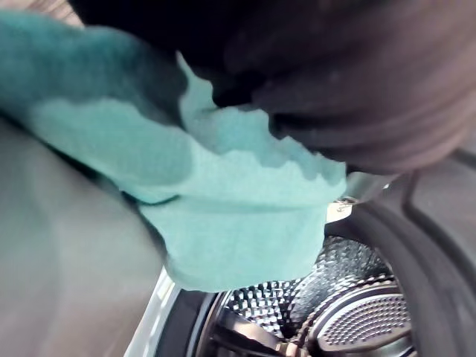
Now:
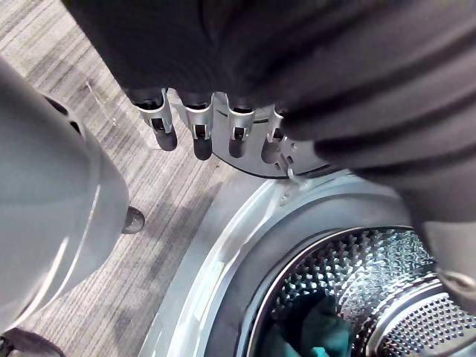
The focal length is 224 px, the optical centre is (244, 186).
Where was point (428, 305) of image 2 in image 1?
[367, 301]
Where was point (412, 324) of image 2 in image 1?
[351, 317]
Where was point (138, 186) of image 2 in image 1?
hidden
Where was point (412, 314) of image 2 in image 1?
[352, 308]
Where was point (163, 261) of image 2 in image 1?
hidden
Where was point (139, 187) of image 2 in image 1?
hidden
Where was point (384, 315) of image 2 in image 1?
[328, 307]
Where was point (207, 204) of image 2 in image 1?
hidden
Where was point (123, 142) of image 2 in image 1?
hidden
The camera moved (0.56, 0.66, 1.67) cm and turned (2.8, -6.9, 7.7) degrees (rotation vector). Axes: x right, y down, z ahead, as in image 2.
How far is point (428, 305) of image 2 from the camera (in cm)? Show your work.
Same point in image 1: (367, 301)
Lens distortion: small
With the camera's turn undone = (367, 301) rotated by (-2.8, 6.9, -7.7) degrees = (426, 304)
Parallax in x = 426 - 428 = -2 px, too small to triangulate
Depth by eye ~ 50.4 cm
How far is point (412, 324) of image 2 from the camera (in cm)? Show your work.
Same point in image 1: (351, 317)
Lens distortion: small
With the camera's turn undone = (351, 317) rotated by (-2.8, 6.9, -7.7) degrees = (410, 323)
Parallax in x = 410 - 412 = -2 px, too small to triangulate
Depth by eye ~ 51.8 cm
